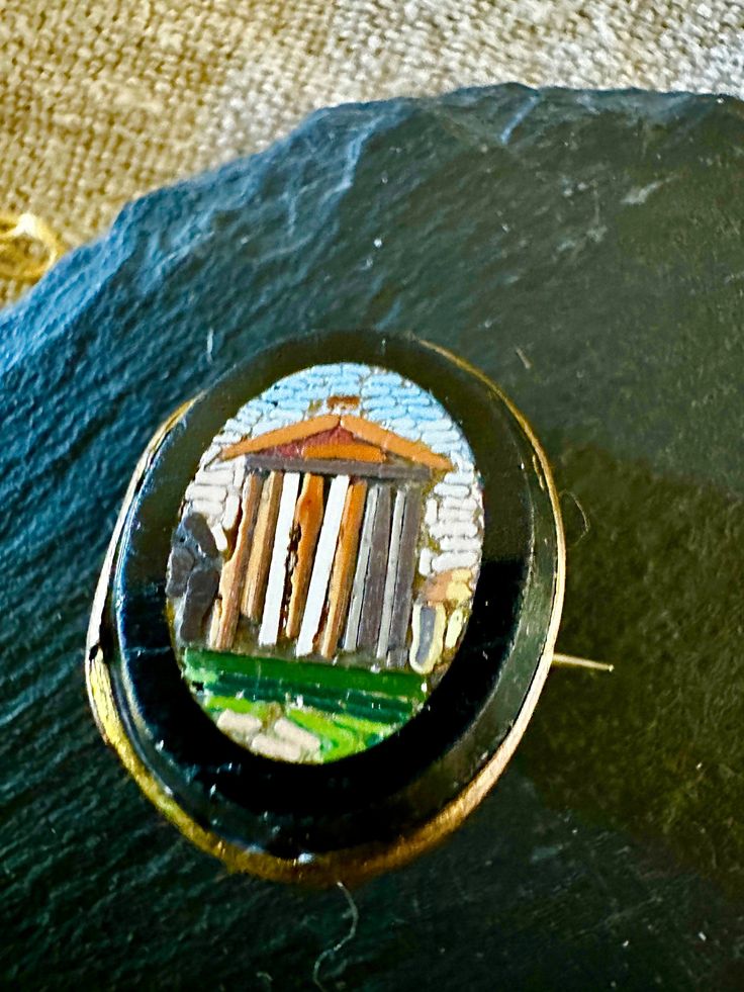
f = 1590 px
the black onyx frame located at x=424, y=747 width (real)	1.9 cm
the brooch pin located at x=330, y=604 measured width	1.9 cm
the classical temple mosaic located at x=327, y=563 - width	1.3 cm
